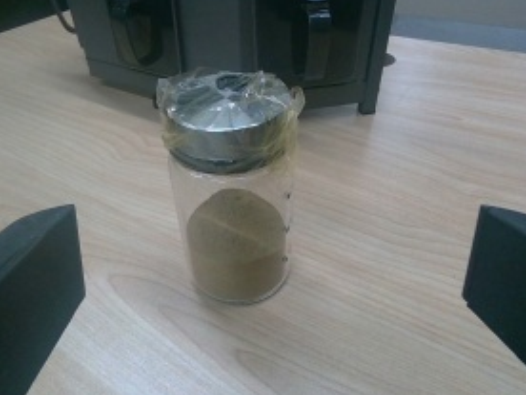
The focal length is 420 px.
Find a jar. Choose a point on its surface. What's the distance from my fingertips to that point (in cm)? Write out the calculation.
Where the fingertips would meet: pixel (268, 217), depth ≈ 11.2 cm
Jar: pixel (229, 111), depth ≈ 18.1 cm
Ahead = object depth - fingertip depth = 18.1 - 11.2 = 6.9 cm
Right of the fingertips ≈ -1.1 cm
Down from the fingertips ≈ -4.2 cm
Total distance = √(ahead² + right² + down²) = √(6.9² + (-1.1)² + (-4.2)²) = 8.2 cm
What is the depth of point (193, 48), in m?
0.380
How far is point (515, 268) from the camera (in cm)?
8.3
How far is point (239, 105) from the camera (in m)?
0.184
